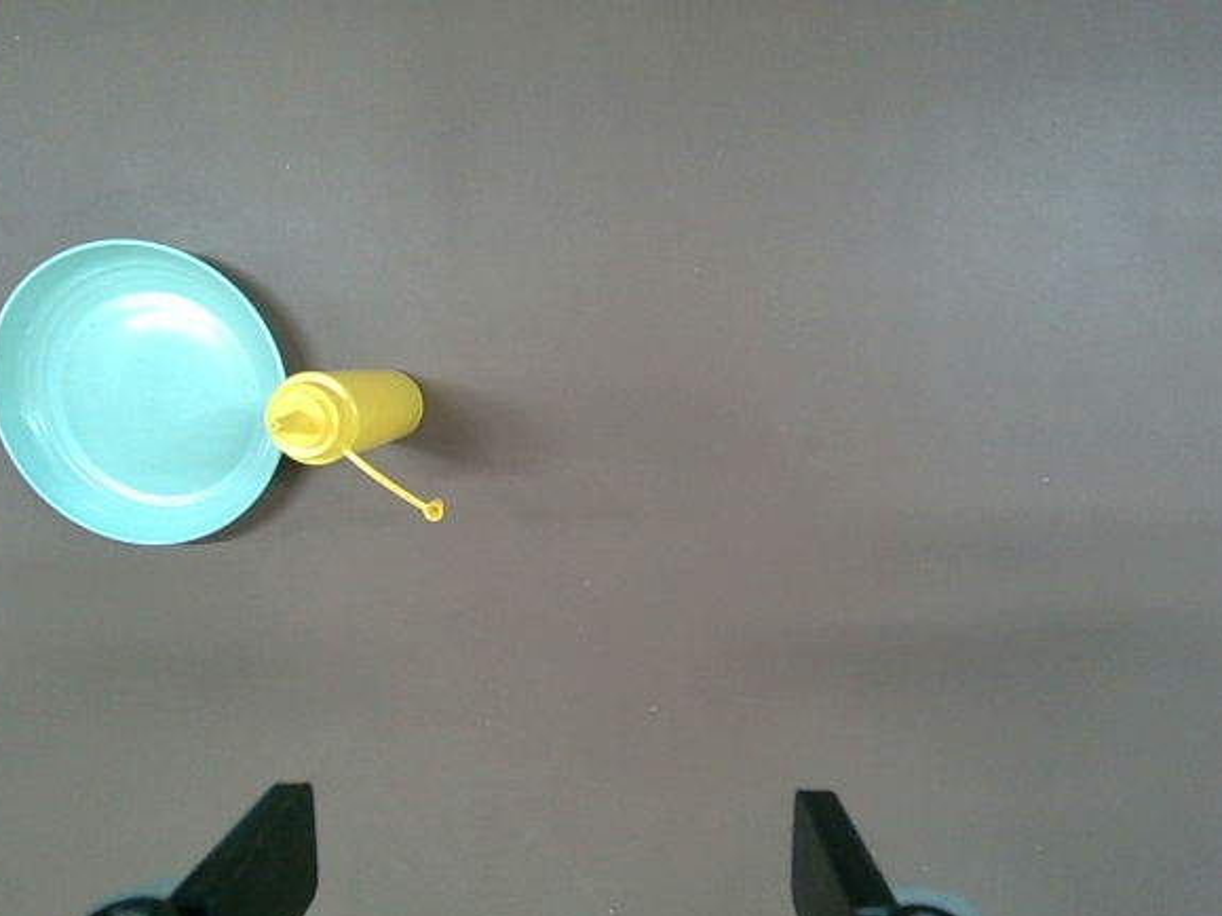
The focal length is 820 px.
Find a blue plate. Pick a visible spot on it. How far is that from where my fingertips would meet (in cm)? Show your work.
Where the fingertips would meet: pixel (561, 807), depth: about 16.4 cm
Blue plate: pixel (134, 368), depth: about 54.5 cm
Ahead = object depth - fingertip depth = 54.5 - 16.4 = 38.1 cm
Right of the fingertips: about -31.3 cm
Down from the fingertips: about -15.5 cm
Distance = sqrt(ahead^2 + right^2 + down^2) = sqrt(38.1^2 + (-31.3)^2 + (-15.5)^2) = 51.7 cm
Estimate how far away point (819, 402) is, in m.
0.548
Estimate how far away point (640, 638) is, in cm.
58.2
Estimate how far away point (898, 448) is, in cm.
55.3
